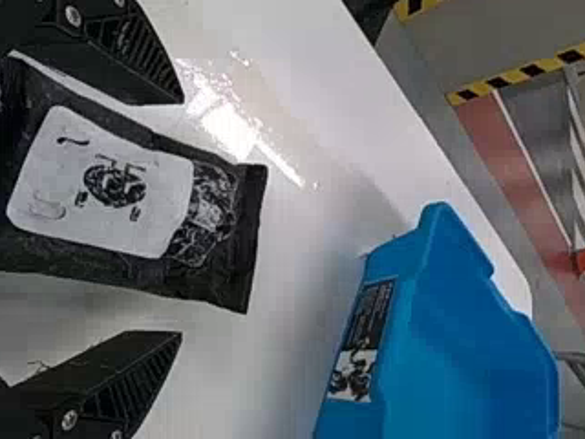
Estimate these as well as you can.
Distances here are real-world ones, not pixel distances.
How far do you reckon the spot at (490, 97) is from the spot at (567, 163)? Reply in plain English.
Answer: The distance separating the spot at (490, 97) and the spot at (567, 163) is roughly 253.8 centimetres.
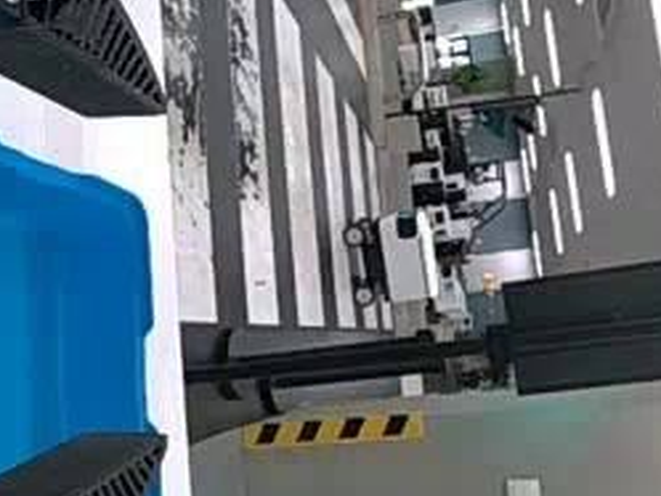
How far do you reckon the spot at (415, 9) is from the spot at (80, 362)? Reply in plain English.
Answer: The distance separating the spot at (415, 9) and the spot at (80, 362) is roughly 788.0 centimetres.
